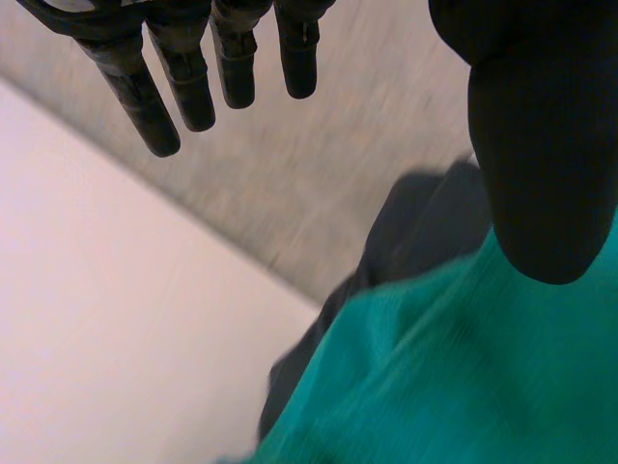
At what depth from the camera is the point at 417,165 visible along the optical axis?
578 mm

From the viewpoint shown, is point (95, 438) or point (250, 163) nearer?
point (95, 438)

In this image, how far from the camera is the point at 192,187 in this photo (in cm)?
59.8

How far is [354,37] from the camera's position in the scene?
530mm

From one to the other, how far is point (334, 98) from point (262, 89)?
10.7 centimetres

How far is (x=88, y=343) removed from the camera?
49.4cm

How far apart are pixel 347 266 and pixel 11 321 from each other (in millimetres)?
466

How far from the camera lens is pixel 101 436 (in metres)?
0.47

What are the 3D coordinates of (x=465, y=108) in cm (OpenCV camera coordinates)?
(22.9, -18.6, 55.4)

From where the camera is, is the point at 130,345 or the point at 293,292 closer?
the point at 130,345

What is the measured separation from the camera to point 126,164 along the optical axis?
0.59 meters

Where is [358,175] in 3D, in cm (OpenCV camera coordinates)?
(7.5, -9.2, 58.5)

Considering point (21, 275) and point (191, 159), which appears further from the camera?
point (191, 159)

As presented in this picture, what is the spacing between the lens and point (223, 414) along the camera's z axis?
52.7 centimetres

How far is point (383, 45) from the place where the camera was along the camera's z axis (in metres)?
0.53

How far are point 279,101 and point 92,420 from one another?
493 millimetres

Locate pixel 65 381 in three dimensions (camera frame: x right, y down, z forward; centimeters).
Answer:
(-30.7, 18.3, 47.1)

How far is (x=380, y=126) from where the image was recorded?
564mm

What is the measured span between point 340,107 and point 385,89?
70mm

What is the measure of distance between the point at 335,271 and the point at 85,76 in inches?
18.97

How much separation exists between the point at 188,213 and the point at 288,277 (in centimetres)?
19.3
